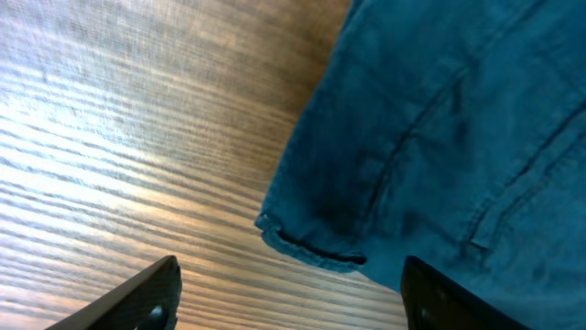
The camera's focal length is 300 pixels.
How far away from the viewer does pixel (252,231) sit?
Options: 2 inches | 9 inches | 5 inches | 3 inches
5 inches
Farther one, pixel (156,23) or pixel (179,183)?
Options: pixel (179,183) | pixel (156,23)
pixel (179,183)
What's the camera's distance to pixel (83,301)?
Options: 23 inches | 11 inches | 6 inches | 3 inches
6 inches
distance from pixel (179,183) to pixel (24,120)? Answer in inches. A rough figure will do.
2 inches
How far do you reckon pixel (526,104) is from pixel (211,65)?
Options: 4 inches | 18 inches | 9 inches
4 inches
What depth does the camera see pixel (24,120) at?
Options: 4 inches | 2 inches | 9 inches | 1 inch
4 inches
